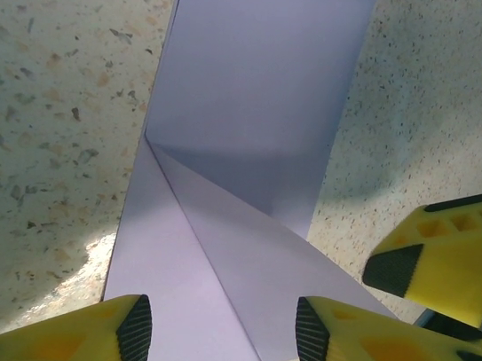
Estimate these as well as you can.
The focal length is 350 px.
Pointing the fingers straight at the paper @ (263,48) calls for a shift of 0.015 meters to the right and 0.060 meters up.
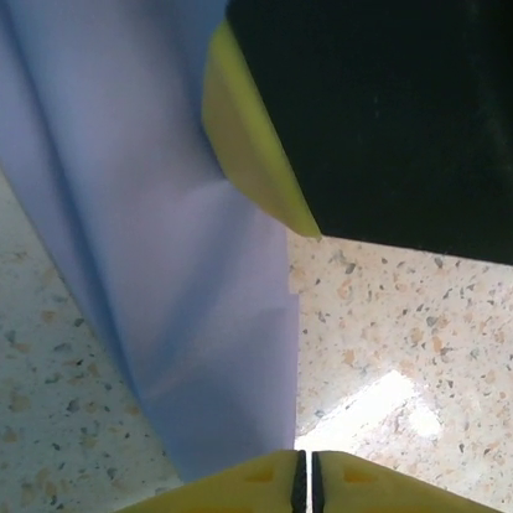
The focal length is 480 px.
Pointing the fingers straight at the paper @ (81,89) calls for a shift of 0.048 meters to the left and 0.066 meters up.
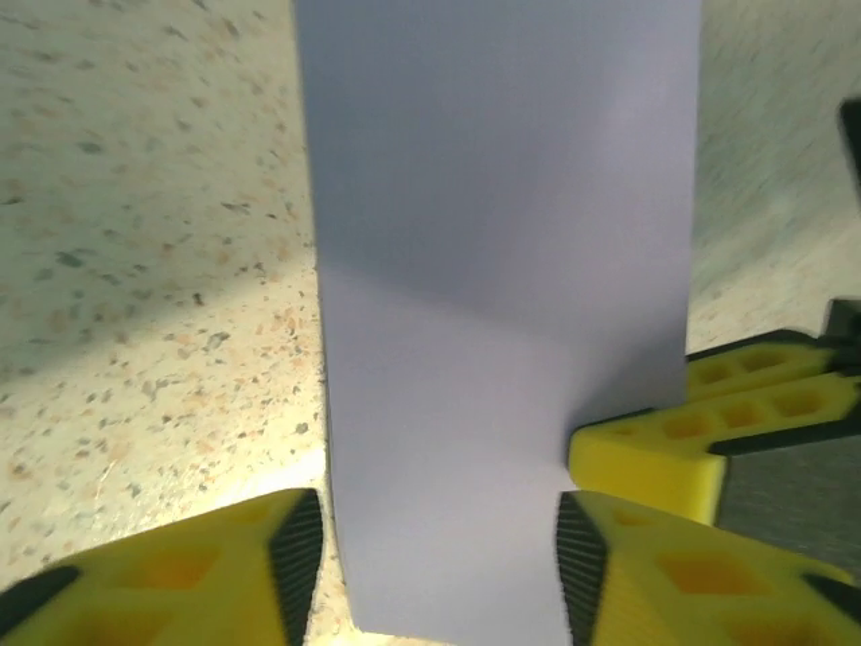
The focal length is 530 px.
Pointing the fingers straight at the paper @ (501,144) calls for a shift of 0.015 meters to the right and 0.053 meters up.
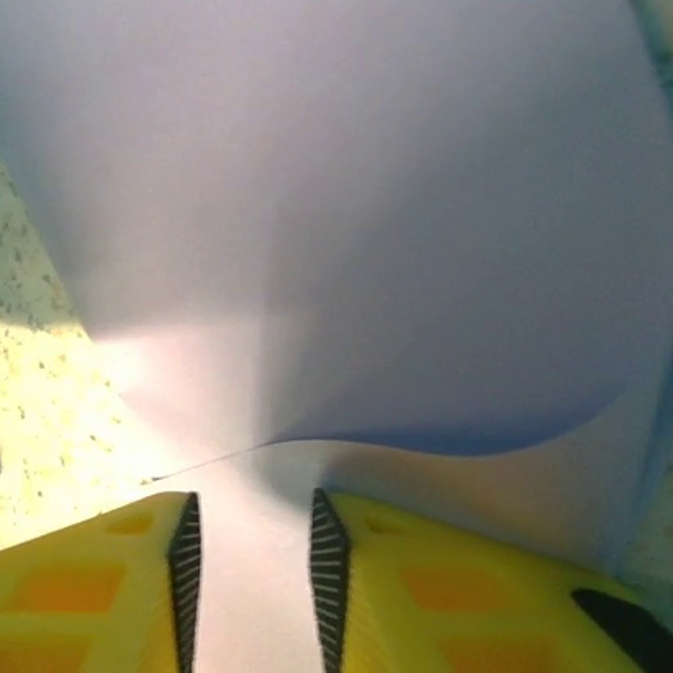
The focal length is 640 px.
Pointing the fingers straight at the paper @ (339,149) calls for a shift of 0.009 meters to the right and 0.053 meters up.
